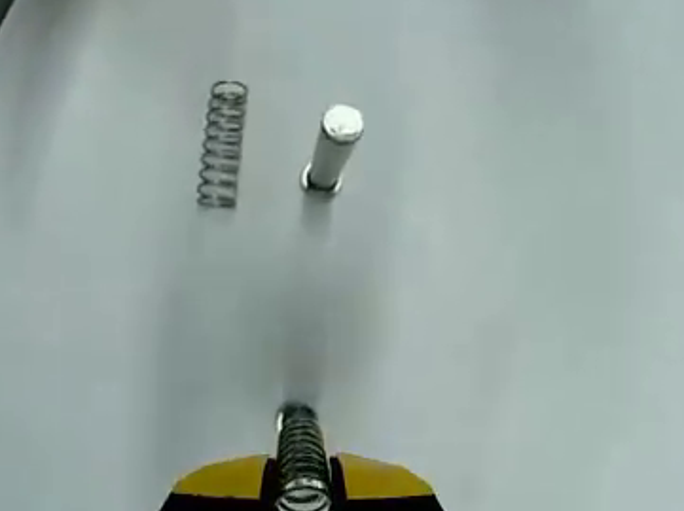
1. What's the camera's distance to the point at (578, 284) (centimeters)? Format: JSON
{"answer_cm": 17.4}
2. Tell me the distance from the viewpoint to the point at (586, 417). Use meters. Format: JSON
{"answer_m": 0.168}
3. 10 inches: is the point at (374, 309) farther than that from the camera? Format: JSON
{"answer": false}
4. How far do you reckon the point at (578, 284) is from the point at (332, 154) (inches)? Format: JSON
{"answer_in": 5.5}
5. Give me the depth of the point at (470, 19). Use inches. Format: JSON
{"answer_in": 7.2}
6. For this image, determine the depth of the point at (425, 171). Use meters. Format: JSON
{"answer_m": 0.166}
